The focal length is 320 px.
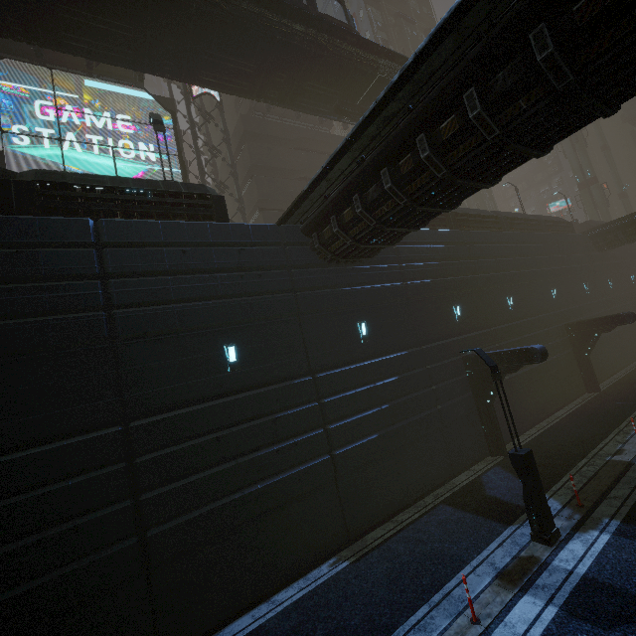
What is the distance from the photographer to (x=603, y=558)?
798cm

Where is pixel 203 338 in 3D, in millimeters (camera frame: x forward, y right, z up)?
(10227, -3691, -655)

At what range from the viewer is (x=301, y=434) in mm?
11125

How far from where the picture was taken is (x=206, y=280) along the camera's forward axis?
34.4 ft

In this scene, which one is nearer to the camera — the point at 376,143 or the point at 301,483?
the point at 376,143

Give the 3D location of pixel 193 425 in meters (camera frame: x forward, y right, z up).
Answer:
(9.32, -3.66, -3.16)

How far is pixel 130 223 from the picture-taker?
31.9 ft

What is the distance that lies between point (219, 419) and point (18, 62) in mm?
24628

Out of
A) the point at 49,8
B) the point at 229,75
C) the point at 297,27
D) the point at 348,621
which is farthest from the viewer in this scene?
the point at 229,75

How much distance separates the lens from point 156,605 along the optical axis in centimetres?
816

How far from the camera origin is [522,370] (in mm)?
18766

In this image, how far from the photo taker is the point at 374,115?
805 cm

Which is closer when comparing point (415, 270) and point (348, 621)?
point (348, 621)

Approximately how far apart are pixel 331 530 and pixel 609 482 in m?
9.82

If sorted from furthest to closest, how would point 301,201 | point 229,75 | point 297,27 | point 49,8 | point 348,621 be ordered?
point 229,75 → point 297,27 → point 49,8 → point 301,201 → point 348,621

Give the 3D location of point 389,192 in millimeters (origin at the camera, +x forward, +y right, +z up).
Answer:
(8992, 2009, 3555)

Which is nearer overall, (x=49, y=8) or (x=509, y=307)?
(x=49, y=8)

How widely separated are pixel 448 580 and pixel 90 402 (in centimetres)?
1059

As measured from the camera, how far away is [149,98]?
2195 centimetres

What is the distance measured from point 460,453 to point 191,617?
12.0 meters

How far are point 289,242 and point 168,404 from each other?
7.15 m

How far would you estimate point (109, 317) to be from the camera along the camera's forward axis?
925 centimetres

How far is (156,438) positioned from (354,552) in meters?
7.42
